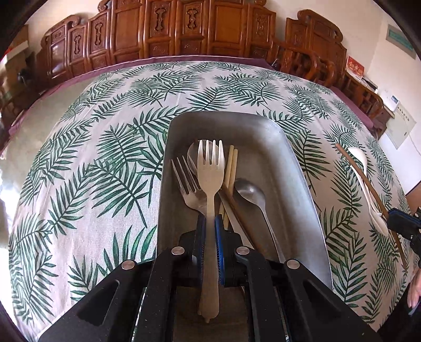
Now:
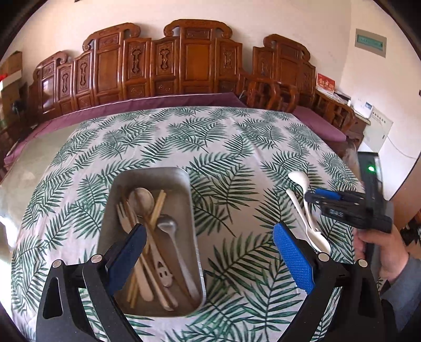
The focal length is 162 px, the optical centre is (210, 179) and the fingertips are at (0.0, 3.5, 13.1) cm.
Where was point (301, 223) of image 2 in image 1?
[365, 202]
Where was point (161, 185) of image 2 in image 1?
[233, 138]
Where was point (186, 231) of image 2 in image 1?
[273, 202]
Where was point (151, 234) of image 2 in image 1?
[229, 204]
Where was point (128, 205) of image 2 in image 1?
[192, 162]
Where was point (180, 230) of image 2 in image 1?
[265, 200]
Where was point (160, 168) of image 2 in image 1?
[233, 113]
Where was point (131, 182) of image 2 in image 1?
[192, 129]
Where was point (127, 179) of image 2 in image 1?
[187, 124]
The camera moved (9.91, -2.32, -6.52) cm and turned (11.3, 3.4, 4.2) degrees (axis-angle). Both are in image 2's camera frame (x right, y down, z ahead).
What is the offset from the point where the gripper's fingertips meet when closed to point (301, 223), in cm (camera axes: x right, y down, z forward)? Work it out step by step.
Match in image 1: (365, 202)
Lens distortion: too large to triangulate
Depth by eye ~ 25.7 cm
Right of the camera ~ 16.9 cm
Down from the camera ~ 8.1 cm
Offset = (right, down, depth) - fingertips = (16.9, 8.1, 25.7) - (0.0, 3.5, 13.1) = (16.9, 4.6, 12.6) cm
Between the fingers? no
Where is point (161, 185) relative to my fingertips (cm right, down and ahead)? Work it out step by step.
Match in image 1: (233, 138)
Lens distortion: small
Without the rotation = (233, 138) rotated by (-11.3, -3.4, -4.2) degrees = (221, 170)
Disparity in x = 221 - 161 = 60 px
Pixels from centre = 221 - 210 = 11 px
Depth = (focal length * move right - pixels from centre * move ahead) / disparity = (162 * 9.91 - 11 * (-6.52)) / 60 = (1605.42 - (-71.72)) / 60 = 1677.14 / 60 = 28.0 cm
Right of the camera ~ -8.7 cm
Down from the camera ~ 1.1 cm
Offset = (right, down, depth) - fingertips = (-8.7, 1.1, 28.0) - (0.0, 3.5, 13.1) = (-8.7, -2.4, 14.9) cm
Between the fingers? no
